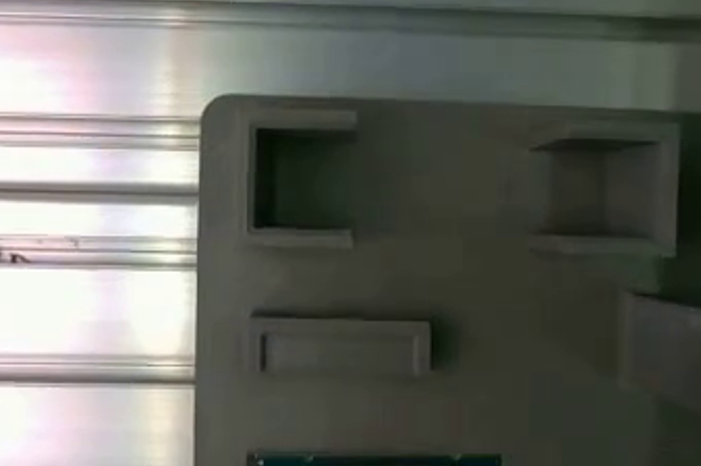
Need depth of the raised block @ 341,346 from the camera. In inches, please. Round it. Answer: 10 in.
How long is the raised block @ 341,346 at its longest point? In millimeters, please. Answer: About 57 mm.
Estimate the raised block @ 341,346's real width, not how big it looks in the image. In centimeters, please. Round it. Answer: Maybe 2 cm.
